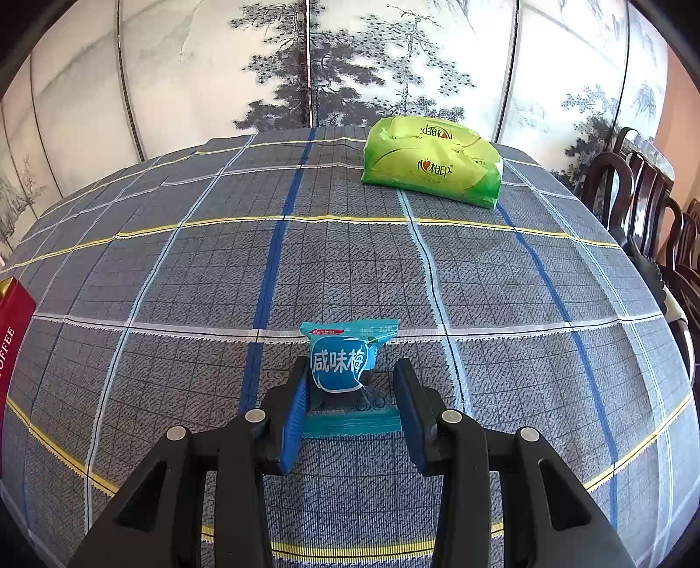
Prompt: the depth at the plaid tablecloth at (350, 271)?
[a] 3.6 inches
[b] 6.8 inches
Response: [b]

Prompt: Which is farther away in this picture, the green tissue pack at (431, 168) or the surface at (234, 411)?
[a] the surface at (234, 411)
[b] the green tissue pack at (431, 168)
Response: [b]

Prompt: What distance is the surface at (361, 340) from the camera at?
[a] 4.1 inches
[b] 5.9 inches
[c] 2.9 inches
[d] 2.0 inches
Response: [a]

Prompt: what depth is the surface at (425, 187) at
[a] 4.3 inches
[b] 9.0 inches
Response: [b]

